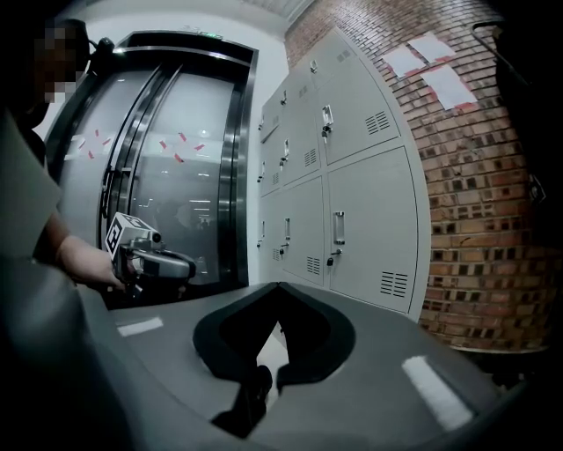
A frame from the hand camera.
Depth ordering question: the spot at pixel (278, 250) in front of the lockers at (353, 194) relative to the camera? Answer yes or no.
Answer:
no
Which is the more faraway one, the spot at pixel (349, 286) or the spot at pixel (228, 181)?
Answer:
the spot at pixel (228, 181)
How much distance separates the camera from the spot at pixel (286, 268)? Round it.
Answer:
approx. 65 cm
Calculate the distance from the lockers at (353, 194) to the spot at pixel (286, 268). Round it.
Answer:
approx. 47 cm
Give the depth of the spot at pixel (203, 249) relative to the camera. Round it.
Answer:
approx. 93 cm
Figure out the depth difference between the spot at pixel (255, 113) and the closer spot at pixel (328, 133)
Round it.
Answer:
approx. 54 cm
Give me the direct distance from the spot at pixel (228, 181) to the spot at pixel (328, 133). Round it.
Answer:
approx. 87 cm
What's the spatial distance between the spot at pixel (278, 250) and the spot at pixel (255, 113)? Round it.
Answer:
approx. 117 cm
